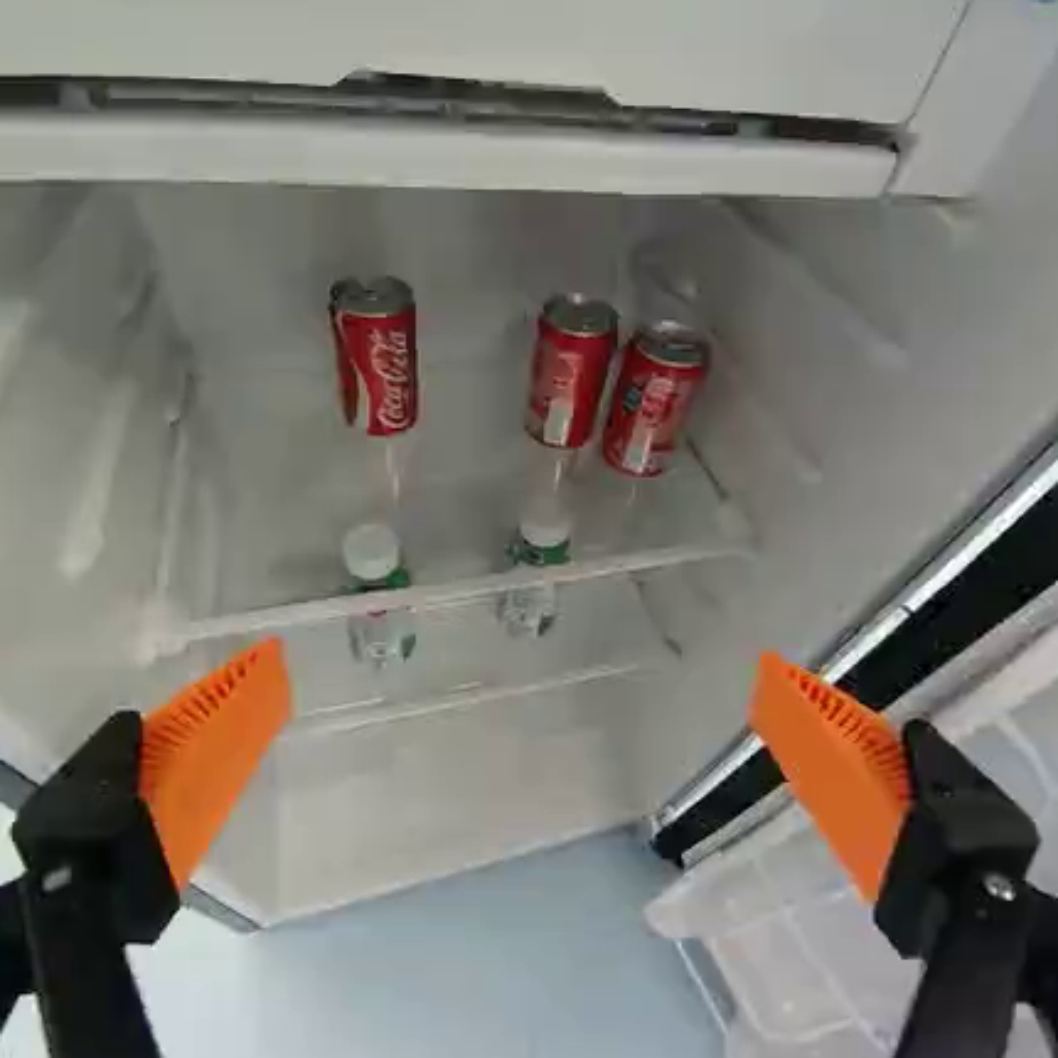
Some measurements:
width (the end can at (655, 402)): 5 cm.
longest side of the end can at (655, 402): 11 cm.
camera-to-lone can at (380, 360) distance: 40 cm.
depth of the end can at (655, 402): 41 cm.
